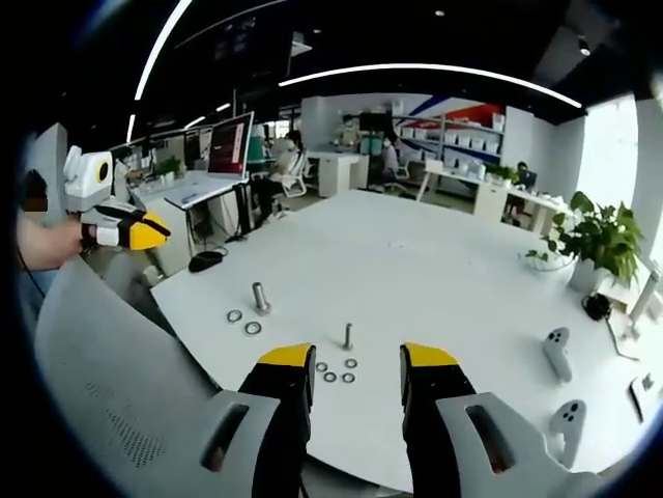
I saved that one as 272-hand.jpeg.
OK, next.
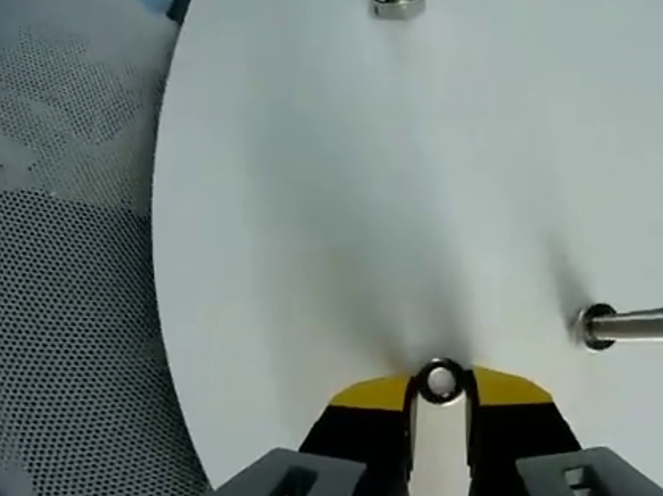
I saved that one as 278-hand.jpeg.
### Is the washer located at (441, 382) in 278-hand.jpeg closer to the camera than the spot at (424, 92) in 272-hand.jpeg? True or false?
True.

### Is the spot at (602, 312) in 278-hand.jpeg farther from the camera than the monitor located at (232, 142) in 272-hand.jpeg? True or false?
False.

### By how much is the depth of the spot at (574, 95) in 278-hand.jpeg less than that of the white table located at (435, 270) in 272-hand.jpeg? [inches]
16.8 inches.

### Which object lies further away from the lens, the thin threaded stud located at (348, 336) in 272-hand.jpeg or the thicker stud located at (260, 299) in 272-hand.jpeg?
The thicker stud.

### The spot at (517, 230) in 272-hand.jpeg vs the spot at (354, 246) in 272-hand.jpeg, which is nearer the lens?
The spot at (354, 246) in 272-hand.jpeg.

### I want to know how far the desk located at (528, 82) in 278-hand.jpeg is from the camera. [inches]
5.3 inches.

